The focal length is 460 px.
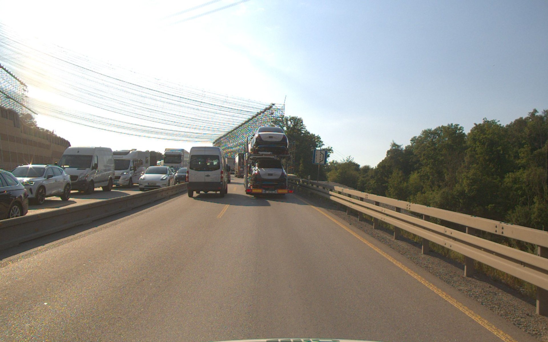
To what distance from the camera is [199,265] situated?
7.30 meters

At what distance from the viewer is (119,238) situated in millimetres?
10124

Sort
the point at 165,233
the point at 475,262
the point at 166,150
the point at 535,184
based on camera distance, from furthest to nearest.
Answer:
1. the point at 535,184
2. the point at 166,150
3. the point at 165,233
4. the point at 475,262

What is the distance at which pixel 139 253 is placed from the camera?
8.23 meters

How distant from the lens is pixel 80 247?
877cm

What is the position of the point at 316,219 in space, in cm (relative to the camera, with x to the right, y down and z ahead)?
(121, 156, 1476)

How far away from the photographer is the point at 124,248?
8.67 m

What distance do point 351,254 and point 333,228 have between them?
12.2 feet

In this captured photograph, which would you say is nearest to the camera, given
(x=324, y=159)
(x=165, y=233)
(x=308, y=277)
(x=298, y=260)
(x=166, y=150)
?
(x=308, y=277)

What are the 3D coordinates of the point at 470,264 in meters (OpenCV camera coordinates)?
(3.45, 1.66, 8.30)

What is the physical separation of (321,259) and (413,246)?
2.71 metres

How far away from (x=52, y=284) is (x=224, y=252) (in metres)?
3.18

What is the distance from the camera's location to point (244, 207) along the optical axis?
1848 cm

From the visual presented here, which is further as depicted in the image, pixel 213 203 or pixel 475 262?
pixel 213 203

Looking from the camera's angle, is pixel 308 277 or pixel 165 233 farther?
pixel 165 233

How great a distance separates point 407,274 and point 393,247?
2.41 m

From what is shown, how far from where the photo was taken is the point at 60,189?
66.2ft

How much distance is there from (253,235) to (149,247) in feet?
8.69

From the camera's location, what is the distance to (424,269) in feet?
24.5

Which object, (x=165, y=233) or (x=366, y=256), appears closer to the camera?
(x=366, y=256)

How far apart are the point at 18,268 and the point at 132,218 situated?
700 centimetres

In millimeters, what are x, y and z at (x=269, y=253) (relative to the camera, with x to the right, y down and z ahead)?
(-178, 1505, 8541)

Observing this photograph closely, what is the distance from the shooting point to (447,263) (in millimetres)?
8013
